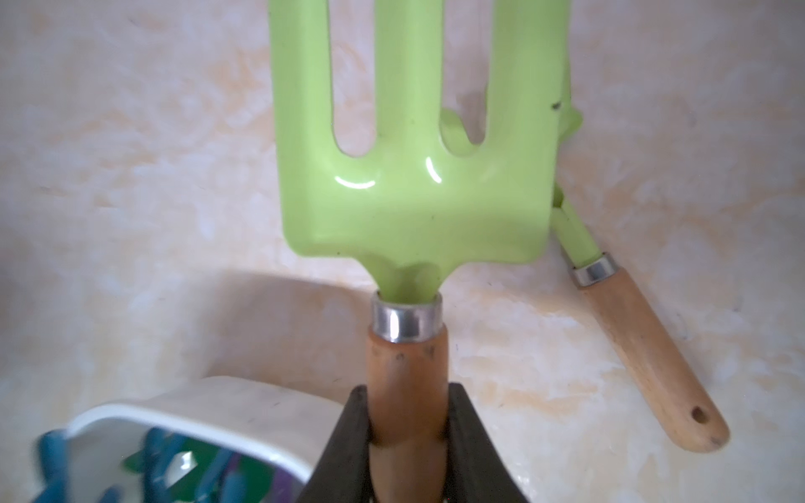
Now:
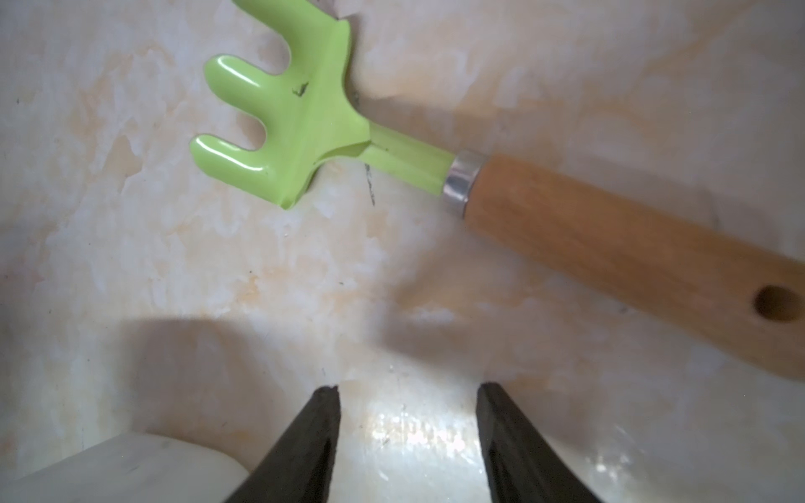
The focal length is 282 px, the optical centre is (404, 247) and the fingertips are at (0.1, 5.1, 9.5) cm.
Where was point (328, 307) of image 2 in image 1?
[473, 299]
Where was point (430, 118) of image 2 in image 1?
[587, 191]
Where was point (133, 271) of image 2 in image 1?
[258, 227]
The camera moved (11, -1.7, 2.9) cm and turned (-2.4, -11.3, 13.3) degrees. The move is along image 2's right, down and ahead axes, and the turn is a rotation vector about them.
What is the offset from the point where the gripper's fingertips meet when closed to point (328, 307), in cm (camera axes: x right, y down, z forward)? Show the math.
In image 1: (473, 299)
Lens distortion: small
Corrected for the turn = (473, 299) rotated by (2.4, 11.3, -13.3) degrees = (544, 265)
Parallax in x = 544 − 328 = 216 px
Pixels from centre = 544 − 404 = 140 px
Depth = (focal length × move right − pixels from centre × move ahead) / parallax = (282 × 11 − 140 × 2.9) / 216 = (3102 − 406) / 216 = 2696 / 216 = 12.5 cm
Right of the camera ≈ -3.4 cm
Down from the camera ≈ 2.5 cm
Offset = (right, down, depth) − fingertips = (-3.4, 2.5, 12.5) − (0.1, 5.1, 9.5) = (-3.5, -2.6, 3.0) cm
If I closed now, would that point be between the fingertips? no
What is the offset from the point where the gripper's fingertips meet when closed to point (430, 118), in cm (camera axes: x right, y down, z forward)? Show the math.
In image 1: (587, 191)
Lens distortion: small
Corrected for the turn = (587, 191) rotated by (2.4, 11.3, -13.3) degrees = (658, 113)
Parallax in x = 658 − 430 = 228 px
Pixels from centre = 658 − 404 = 254 px
Depth = (focal length × move right − pixels from centre × move ahead) / parallax = (282 × 11 − 254 × 2.9) / 228 = (3102 − 736.6) / 228 = 2365.4 / 228 = 10.4 cm
Right of the camera ≈ 0.9 cm
Down from the camera ≈ -4.4 cm
Offset = (right, down, depth) − fingertips = (0.9, -4.4, 10.4) − (0.1, 5.1, 9.5) = (0.8, -9.5, 0.9) cm
If I closed now, would that point be between the fingertips? no
